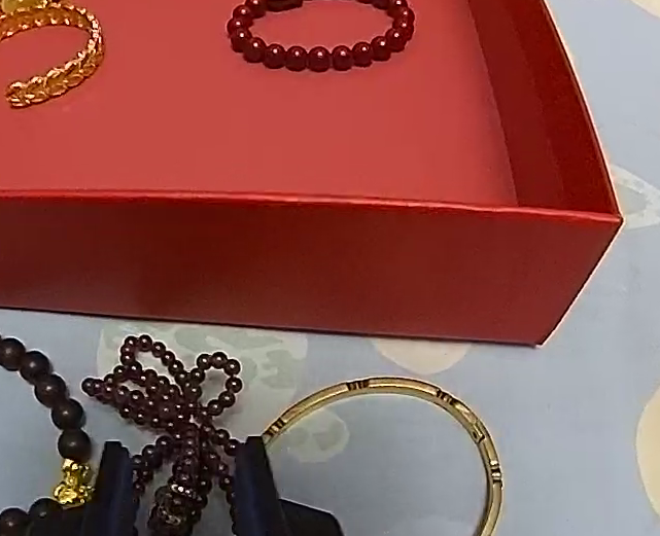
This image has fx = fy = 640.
point x=645, y=360 depth estimate: 15.7 centimetres.
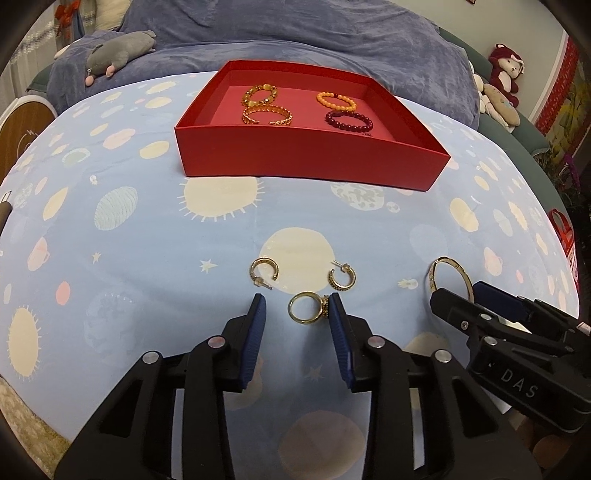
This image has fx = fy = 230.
point x=264, y=281 depth estimate: 13.6 centimetres.
